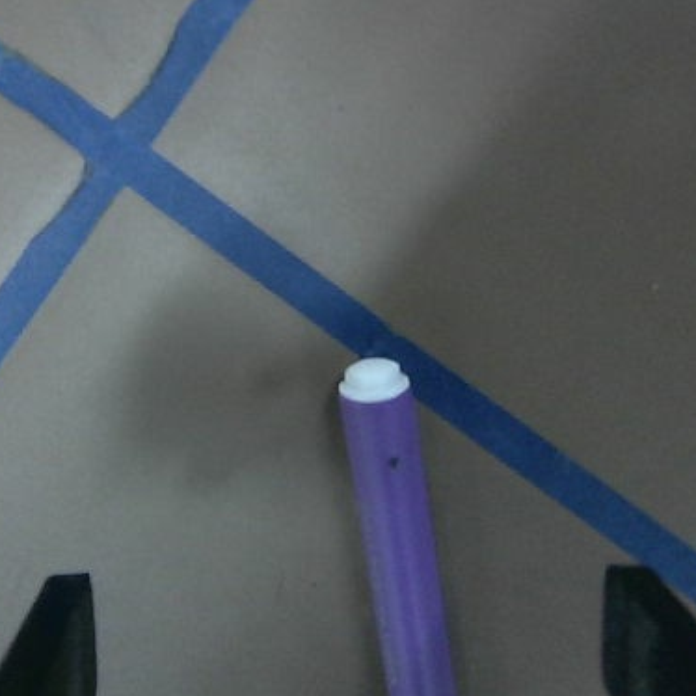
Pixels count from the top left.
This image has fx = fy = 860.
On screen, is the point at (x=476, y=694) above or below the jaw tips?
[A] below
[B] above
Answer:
[A]
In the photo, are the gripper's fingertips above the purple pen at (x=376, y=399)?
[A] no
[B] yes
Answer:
[A]
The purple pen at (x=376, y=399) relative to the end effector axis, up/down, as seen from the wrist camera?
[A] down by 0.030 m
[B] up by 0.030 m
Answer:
[B]
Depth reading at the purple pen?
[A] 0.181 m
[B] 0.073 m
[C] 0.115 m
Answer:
[A]
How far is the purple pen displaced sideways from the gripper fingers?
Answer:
Right by 0.008 m.
